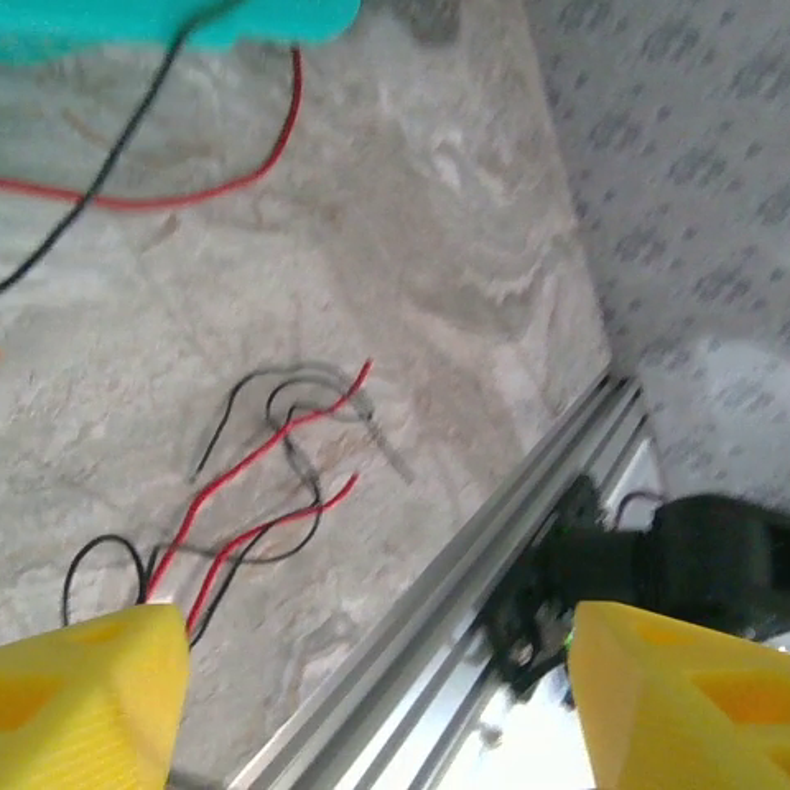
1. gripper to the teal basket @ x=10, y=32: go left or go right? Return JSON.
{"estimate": "left"}
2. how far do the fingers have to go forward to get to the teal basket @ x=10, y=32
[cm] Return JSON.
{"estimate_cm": 4.7}
